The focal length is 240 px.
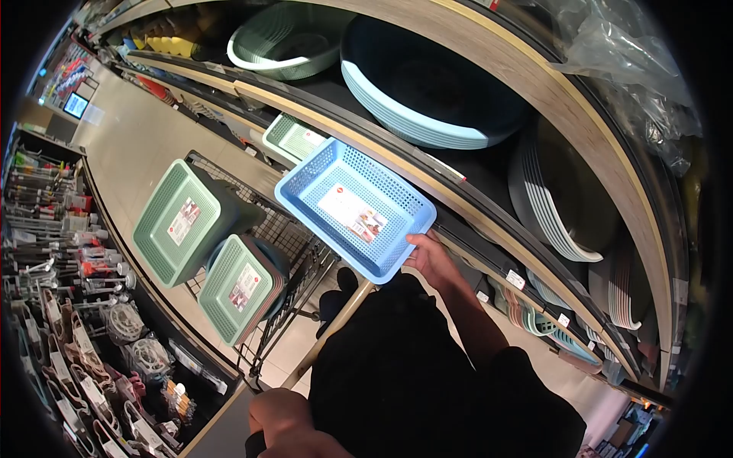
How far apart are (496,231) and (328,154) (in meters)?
0.376

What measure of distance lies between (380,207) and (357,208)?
0.162 feet

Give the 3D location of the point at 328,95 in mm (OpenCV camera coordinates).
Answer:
(-55, -270, 406)

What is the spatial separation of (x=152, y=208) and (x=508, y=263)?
3.725 feet

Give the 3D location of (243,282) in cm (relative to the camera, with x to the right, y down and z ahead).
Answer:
(-32.8, 14.8, 61.1)

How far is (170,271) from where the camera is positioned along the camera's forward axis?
0.529 metres

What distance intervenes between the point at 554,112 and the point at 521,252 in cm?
35.2

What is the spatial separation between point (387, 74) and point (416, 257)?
36.9cm

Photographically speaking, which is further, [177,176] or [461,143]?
[177,176]

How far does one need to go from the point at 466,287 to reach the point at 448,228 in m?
0.324

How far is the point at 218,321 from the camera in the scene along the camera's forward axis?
56.8 cm

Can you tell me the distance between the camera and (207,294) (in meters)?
0.596

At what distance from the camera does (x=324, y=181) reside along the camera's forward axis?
509 mm

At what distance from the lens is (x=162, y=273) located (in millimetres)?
498

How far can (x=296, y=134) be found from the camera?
707 mm

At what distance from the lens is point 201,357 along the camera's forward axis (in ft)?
3.939

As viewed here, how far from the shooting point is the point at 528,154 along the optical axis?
26.0 cm

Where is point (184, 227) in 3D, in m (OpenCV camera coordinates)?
(-0.513, -0.013, 0.563)

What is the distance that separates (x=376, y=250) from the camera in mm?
484
